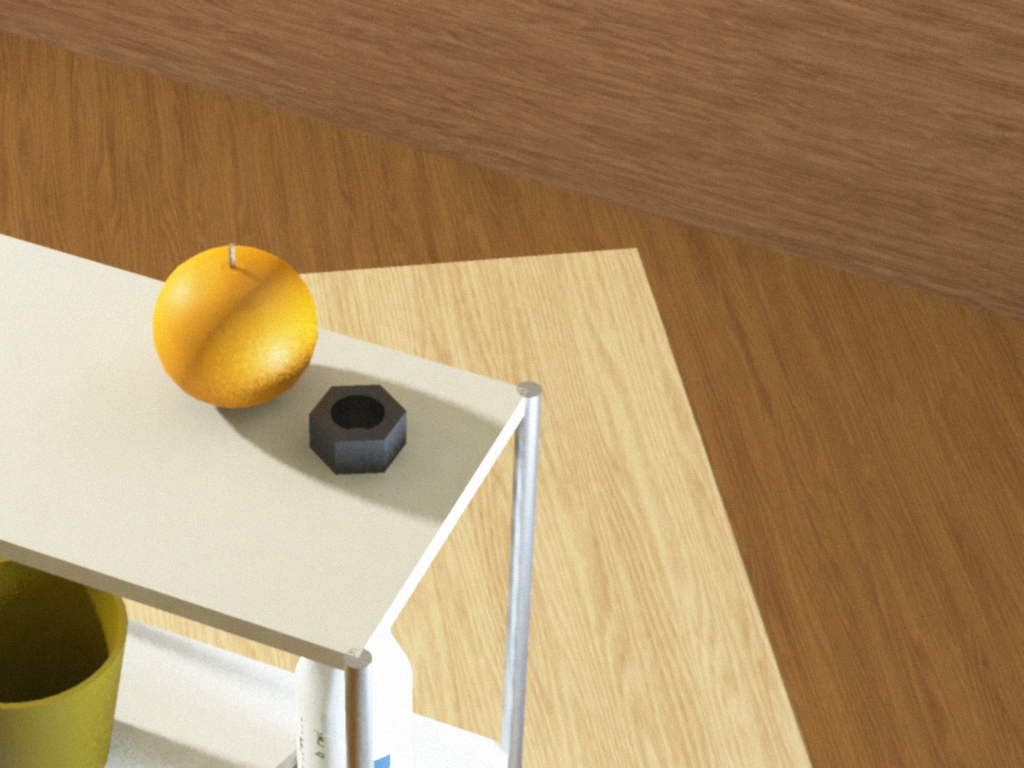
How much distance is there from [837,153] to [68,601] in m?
2.326

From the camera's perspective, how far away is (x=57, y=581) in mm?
1107

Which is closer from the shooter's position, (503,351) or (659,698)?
(659,698)

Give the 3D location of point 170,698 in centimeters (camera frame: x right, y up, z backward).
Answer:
(-15.5, -14.3, -114.9)

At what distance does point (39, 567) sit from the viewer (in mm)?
924

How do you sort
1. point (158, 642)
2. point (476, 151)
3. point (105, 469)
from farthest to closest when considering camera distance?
point (476, 151) > point (158, 642) > point (105, 469)

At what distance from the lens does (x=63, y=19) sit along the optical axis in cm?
374.2

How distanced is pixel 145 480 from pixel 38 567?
0.053 metres

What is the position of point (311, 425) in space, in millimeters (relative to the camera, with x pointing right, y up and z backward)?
(-76, -16, -956)

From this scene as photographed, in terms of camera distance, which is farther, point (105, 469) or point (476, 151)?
point (476, 151)

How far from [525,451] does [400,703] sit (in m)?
0.117

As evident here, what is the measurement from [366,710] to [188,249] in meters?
2.567

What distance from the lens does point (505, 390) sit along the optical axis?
99.5 cm

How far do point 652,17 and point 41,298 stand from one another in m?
2.351

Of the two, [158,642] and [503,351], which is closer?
[158,642]

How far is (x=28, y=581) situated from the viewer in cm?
110.8

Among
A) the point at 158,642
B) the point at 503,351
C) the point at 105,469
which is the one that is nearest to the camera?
the point at 105,469

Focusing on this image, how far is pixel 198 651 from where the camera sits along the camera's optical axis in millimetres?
1171

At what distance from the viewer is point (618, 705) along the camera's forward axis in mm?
1734

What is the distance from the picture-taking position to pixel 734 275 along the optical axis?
341.1cm

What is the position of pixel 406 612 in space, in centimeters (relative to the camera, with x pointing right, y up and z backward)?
(-7.5, -16.2, -179.5)

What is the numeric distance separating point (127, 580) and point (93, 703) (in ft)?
0.556

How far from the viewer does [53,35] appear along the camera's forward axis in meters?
3.770
